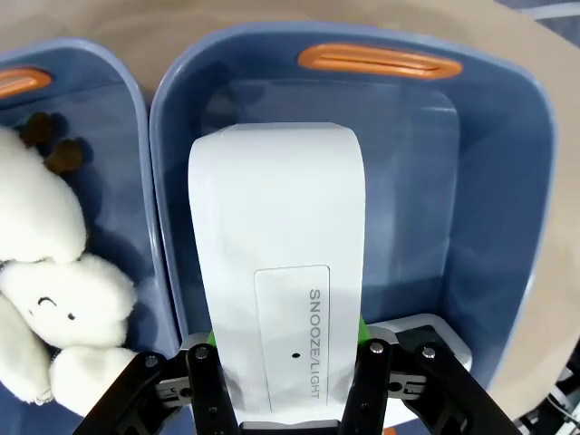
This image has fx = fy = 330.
Input: Compute the depth difference, the point at [461, 143] minus the point at [354, 281].
Output: The point at [461, 143] sits 4.7 inches further back.
Input: Which one is more in the foreground, the white digital clock @ [276, 273] or the point at [512, 149]?
Output: the white digital clock @ [276, 273]
Input: Check if the point at [536, 290] is closer to camera than the point at [447, 407]. Reply YES or NO.
Output: NO
Input: Has the point at [537, 50] got more than 5.6 inches of space between it and the camera? Reply YES or NO.
Output: YES
Input: If I drew a straight line from the white digital clock @ [276, 273] to the point at [536, 290], how long would it be?
Output: roughly 14.6 inches
Input: Distance of the point at [368, 289] from the lens?
Output: The depth is 9.4 inches.
Input: Estimate the true distance between the point at [537, 50] and the point at [461, 143].
Output: Straight line: 5.9 inches.
